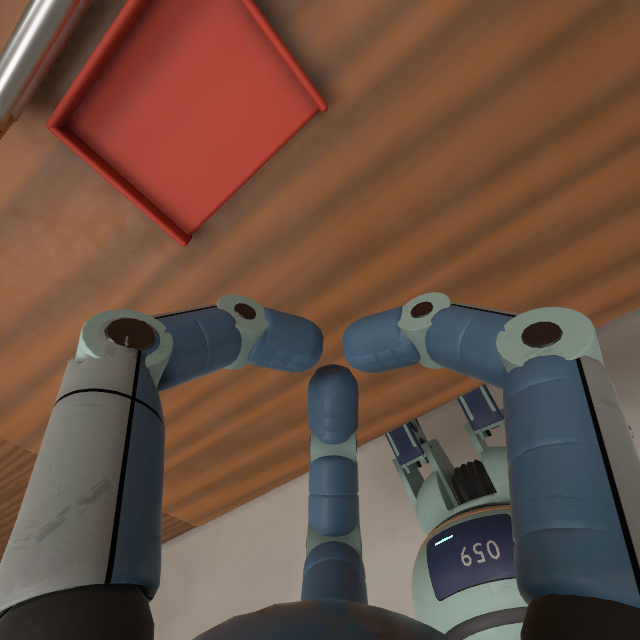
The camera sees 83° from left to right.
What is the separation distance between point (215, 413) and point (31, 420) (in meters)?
0.243

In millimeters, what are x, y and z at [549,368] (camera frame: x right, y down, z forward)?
(42, 9, 66)

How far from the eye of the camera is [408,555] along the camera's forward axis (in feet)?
4.104

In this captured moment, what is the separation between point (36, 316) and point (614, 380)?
4.914ft

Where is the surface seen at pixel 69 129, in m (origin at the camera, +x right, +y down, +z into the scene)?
(-0.188, -0.143, 0.270)

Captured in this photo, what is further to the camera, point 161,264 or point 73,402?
point 161,264

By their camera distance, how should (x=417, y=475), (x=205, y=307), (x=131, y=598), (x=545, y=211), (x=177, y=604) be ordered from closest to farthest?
(x=131, y=598), (x=205, y=307), (x=545, y=211), (x=417, y=475), (x=177, y=604)

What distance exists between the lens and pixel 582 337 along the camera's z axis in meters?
0.068

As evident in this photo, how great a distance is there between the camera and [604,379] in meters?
0.062

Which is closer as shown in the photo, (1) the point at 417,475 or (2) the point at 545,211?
(2) the point at 545,211

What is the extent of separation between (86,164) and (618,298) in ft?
1.693

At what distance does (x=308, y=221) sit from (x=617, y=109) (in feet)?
0.827

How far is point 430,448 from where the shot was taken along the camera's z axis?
79.4cm

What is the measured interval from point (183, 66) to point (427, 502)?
795mm

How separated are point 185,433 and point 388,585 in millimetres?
1133

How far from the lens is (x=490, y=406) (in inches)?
29.07

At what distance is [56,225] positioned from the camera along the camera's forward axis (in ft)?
1.058

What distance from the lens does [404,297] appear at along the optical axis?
37.0 centimetres

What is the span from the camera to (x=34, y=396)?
44.8 centimetres

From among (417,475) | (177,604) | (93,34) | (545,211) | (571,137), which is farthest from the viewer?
(177,604)

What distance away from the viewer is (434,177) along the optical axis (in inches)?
11.90

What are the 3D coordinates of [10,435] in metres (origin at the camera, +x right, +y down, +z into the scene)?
(-0.421, 0.157, 0.491)

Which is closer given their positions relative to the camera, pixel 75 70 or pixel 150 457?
pixel 150 457
